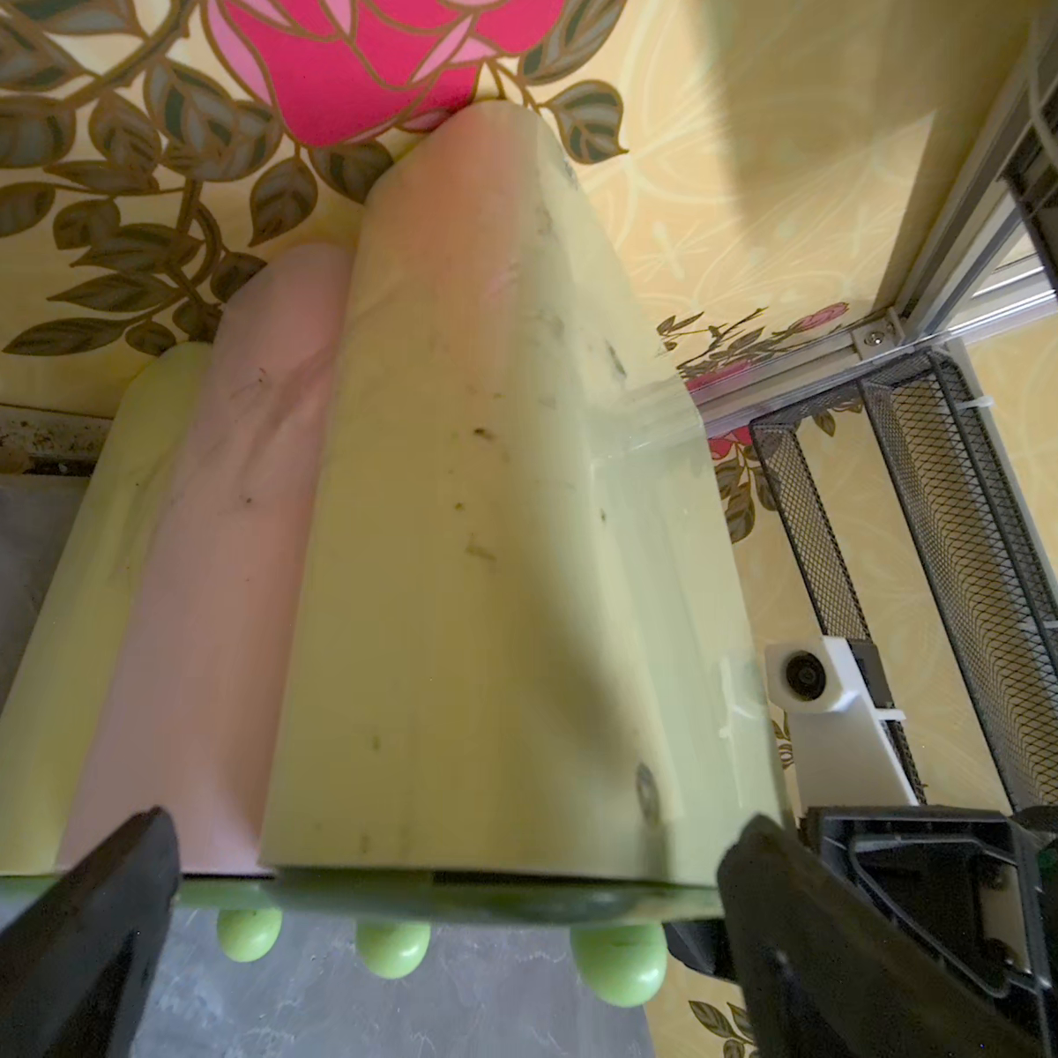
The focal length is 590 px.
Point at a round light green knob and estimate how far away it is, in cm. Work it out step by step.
Pixel: (621, 957)
Endpoints: (578, 968), (668, 964)
Span in pixels = √((668 - 578)² + (968 - 964)²) = 90 px
Real span ≈ 2.2 cm
Distance from the camera = focal length · real span / span in pixels = 590 · 2.2 / 90 = 14.4 cm
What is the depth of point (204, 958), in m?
0.250
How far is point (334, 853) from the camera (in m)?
0.099
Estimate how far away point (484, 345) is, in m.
0.136
